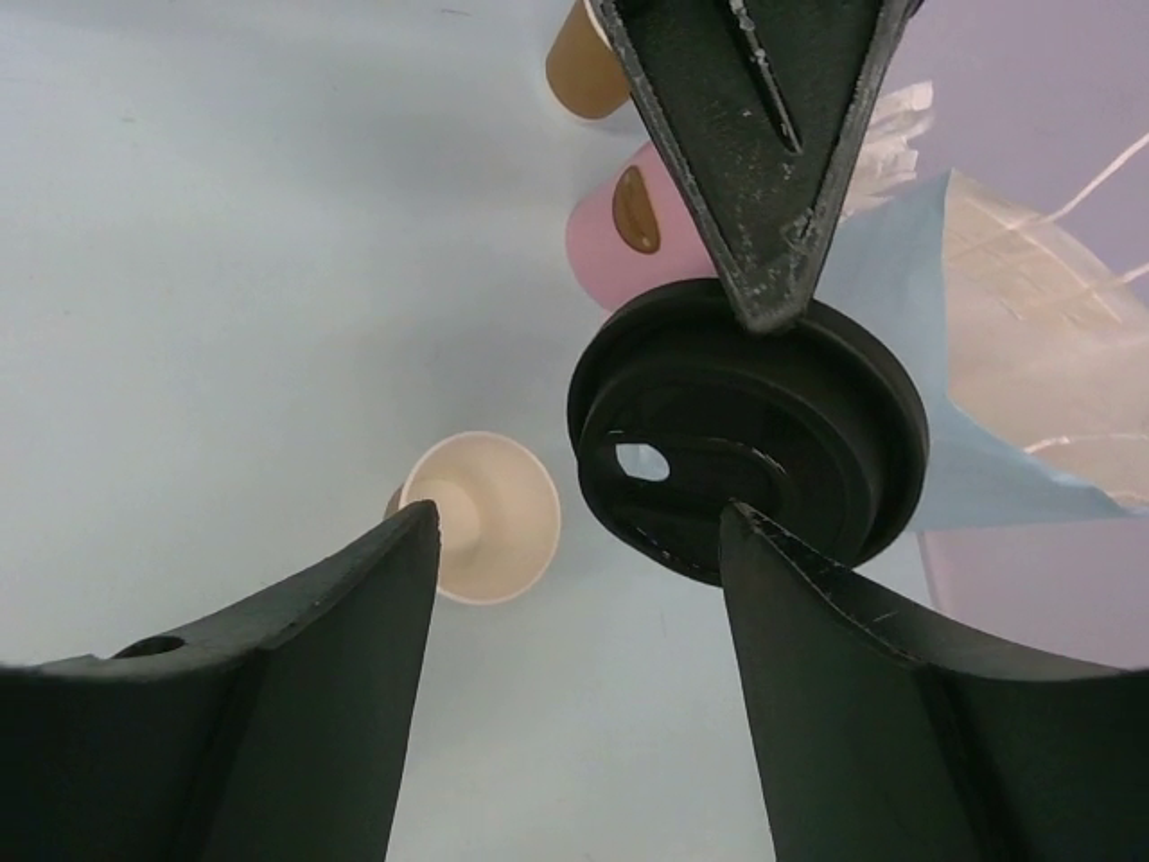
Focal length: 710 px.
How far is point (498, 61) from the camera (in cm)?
52.5
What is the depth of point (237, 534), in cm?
38.0
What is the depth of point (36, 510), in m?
0.337
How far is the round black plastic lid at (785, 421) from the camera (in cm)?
16.5
